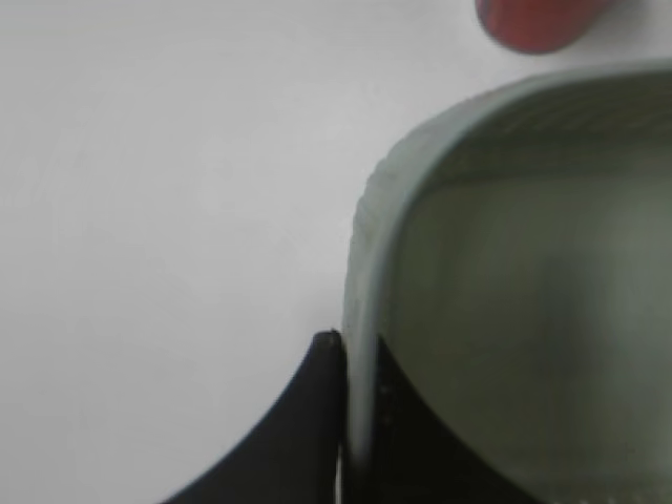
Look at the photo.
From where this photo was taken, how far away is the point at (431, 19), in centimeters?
Approx. 24.3 cm
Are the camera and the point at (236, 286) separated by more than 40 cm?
No
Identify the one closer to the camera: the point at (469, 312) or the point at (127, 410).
The point at (469, 312)
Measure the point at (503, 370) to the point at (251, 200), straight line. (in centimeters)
Approx. 14.2 cm
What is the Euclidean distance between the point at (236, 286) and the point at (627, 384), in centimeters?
Approx. 17.5 cm
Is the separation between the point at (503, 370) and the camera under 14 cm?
No
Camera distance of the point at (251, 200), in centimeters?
Approx. 25.8 cm
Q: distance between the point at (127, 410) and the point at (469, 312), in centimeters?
Approx. 18.9 cm
